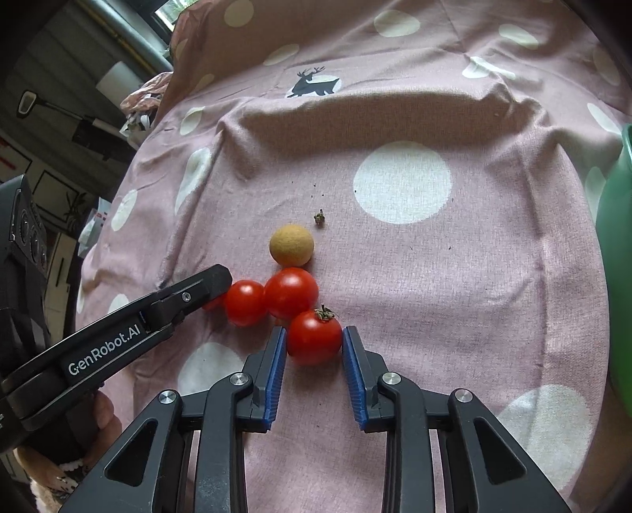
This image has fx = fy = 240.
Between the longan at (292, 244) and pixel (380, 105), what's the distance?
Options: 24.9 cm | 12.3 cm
12.3 cm
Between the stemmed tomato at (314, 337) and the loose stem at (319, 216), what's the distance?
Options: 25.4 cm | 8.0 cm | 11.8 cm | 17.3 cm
8.0 cm
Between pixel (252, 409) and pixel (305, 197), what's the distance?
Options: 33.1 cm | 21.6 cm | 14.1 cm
14.1 cm
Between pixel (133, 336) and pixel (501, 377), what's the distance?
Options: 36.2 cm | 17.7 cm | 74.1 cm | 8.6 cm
17.7 cm
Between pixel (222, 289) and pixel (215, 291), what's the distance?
0.6 cm
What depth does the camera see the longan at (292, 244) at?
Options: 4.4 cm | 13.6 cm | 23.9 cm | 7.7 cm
13.6 cm
